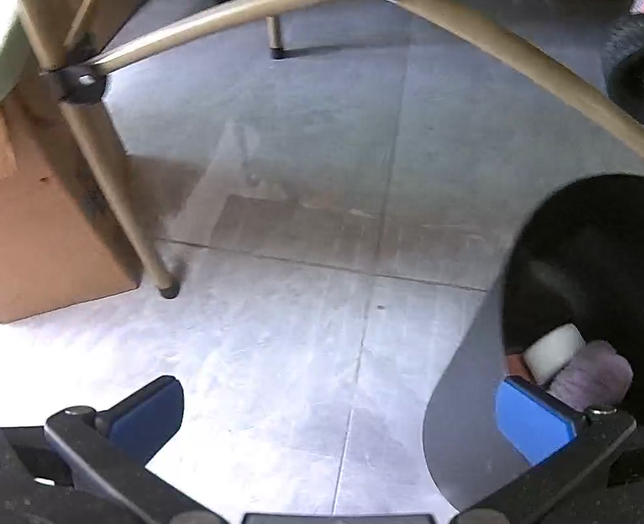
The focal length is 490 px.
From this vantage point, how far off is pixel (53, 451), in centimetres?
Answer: Around 8 centimetres.
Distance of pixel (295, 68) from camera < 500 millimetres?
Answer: No.
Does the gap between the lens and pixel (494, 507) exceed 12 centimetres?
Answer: No.
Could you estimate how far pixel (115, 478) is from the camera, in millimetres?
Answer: Roughly 68 millimetres.
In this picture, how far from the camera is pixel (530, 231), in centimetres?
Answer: Roughly 26 centimetres from the viewpoint.
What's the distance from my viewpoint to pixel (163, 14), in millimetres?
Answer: Pixel (163, 14) sits about 826 millimetres away.
